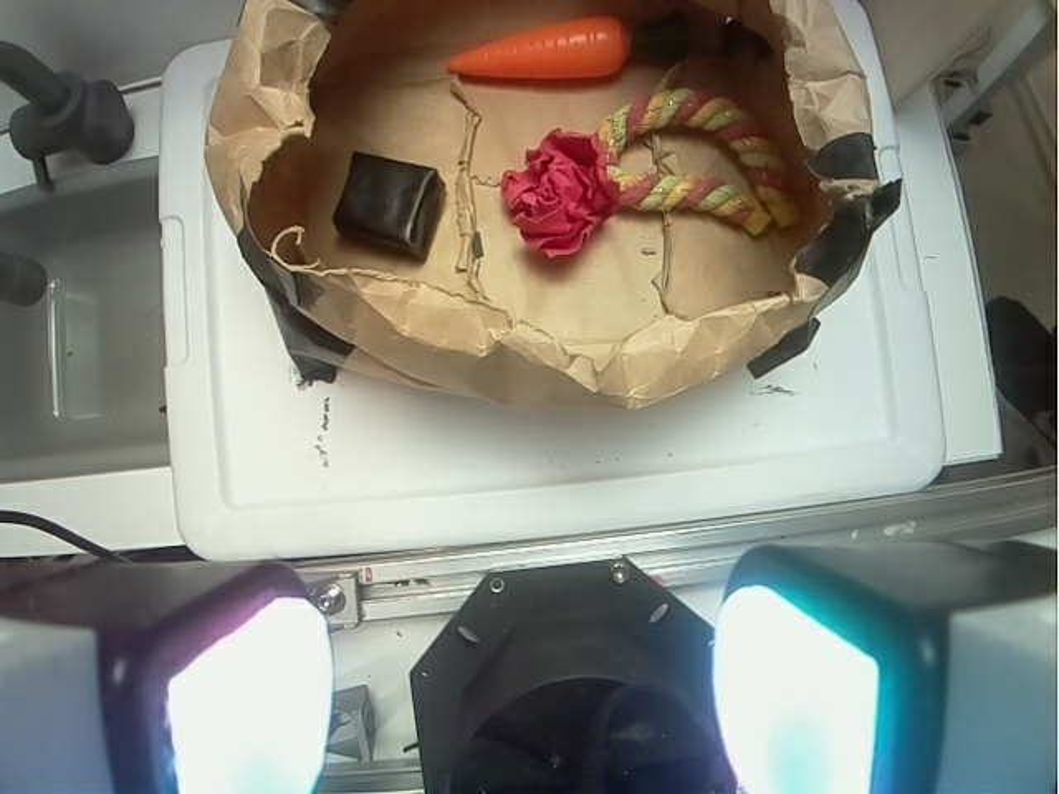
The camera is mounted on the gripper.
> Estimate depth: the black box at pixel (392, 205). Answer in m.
0.267 m
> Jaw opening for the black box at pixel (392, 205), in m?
0.050 m
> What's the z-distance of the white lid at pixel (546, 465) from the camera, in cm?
28.1 cm
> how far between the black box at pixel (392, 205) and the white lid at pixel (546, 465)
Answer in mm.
151 mm
